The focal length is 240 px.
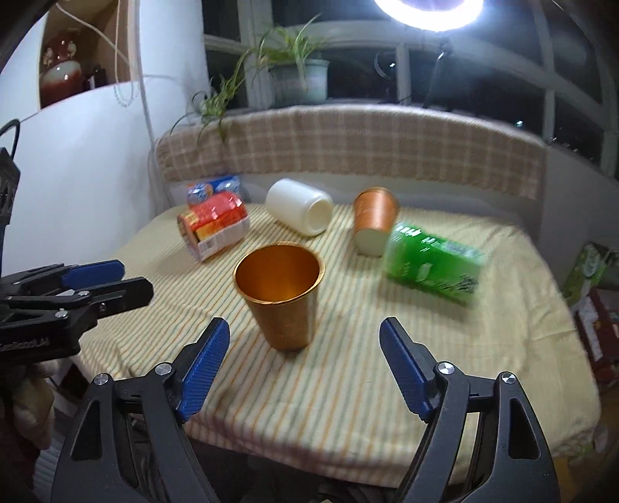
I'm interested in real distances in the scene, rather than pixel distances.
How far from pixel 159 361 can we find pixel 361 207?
321 millimetres

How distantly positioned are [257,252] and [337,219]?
237 mm

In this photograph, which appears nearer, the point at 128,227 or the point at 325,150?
the point at 325,150

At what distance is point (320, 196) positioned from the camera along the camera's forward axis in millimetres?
340

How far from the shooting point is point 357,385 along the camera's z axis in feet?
0.59

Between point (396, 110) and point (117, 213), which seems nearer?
point (396, 110)

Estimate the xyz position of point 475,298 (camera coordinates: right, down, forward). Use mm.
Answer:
(207, 49, 231)

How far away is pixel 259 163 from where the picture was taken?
0.47 m

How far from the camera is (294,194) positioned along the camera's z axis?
0.35 metres

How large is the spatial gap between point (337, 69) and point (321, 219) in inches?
39.66

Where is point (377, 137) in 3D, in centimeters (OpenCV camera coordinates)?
(13.1, -21.6, 37.7)

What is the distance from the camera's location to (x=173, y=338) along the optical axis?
23.2 cm

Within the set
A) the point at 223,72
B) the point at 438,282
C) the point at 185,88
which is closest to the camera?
the point at 438,282

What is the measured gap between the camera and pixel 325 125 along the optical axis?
0.39m

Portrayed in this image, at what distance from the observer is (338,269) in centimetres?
30.6

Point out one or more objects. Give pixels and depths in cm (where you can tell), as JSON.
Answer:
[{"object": "green pack", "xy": [433, 266], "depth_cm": 23.0}, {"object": "white cup", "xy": [300, 210], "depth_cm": 34.0}, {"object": "table", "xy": [348, 387], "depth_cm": 17.9}, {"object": "orange paper cup", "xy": [284, 296]}, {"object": "plaid backrest", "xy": [348, 142], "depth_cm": 39.9}, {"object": "red noodle tub", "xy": [215, 228], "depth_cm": 32.2}]

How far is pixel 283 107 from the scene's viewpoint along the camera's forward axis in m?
0.46

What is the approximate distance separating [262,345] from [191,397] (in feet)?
0.53
